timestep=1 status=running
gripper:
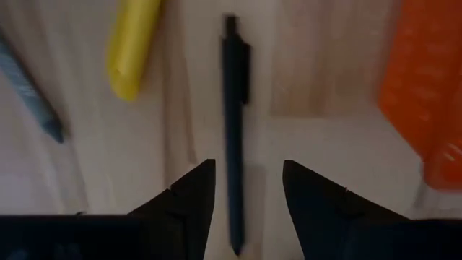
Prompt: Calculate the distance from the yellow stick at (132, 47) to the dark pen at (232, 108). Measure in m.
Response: 0.055

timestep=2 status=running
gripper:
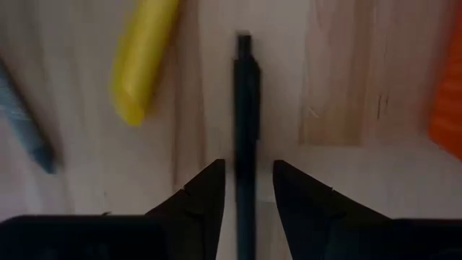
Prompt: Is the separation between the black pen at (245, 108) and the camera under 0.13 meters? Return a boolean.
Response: True

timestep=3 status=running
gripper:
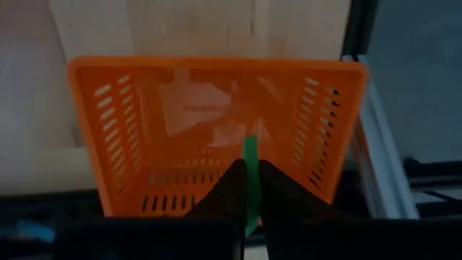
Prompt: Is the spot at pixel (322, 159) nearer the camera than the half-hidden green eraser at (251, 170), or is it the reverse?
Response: half-hidden green eraser at (251, 170)

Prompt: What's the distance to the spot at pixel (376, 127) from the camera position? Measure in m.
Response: 0.155

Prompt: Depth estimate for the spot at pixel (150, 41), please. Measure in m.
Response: 0.159

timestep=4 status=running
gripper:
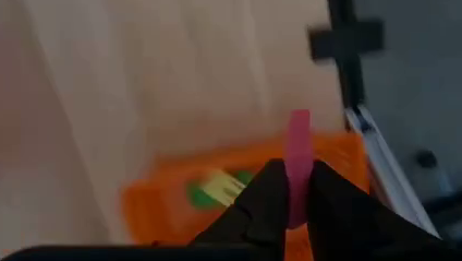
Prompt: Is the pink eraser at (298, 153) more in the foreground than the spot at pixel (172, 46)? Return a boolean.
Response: True

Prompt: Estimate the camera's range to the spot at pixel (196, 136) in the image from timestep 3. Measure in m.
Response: 0.193

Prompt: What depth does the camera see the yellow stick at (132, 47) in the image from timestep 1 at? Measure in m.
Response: 0.106

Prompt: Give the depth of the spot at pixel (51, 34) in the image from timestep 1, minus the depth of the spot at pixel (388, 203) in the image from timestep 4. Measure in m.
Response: -0.133

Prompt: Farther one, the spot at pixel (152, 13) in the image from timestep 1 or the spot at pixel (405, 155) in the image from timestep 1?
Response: spot at pixel (405, 155) in the image from timestep 1

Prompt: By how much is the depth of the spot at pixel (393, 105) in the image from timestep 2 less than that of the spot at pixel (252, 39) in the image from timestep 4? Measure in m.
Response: 0.153

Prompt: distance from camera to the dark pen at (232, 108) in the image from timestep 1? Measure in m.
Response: 0.123

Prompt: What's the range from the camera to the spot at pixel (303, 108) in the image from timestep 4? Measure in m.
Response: 0.274

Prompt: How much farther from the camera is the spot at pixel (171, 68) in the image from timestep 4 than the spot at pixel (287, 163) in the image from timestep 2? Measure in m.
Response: 0.150

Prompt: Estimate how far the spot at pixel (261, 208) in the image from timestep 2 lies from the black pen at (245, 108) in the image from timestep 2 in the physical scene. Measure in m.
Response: 0.052

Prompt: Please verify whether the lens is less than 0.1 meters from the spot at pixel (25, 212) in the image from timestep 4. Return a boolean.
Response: False

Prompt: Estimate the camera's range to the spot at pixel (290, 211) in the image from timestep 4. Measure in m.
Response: 0.091

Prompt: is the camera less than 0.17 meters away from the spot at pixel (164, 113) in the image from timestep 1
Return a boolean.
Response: True

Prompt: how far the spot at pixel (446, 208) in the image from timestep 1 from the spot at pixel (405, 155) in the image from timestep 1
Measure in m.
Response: 0.051

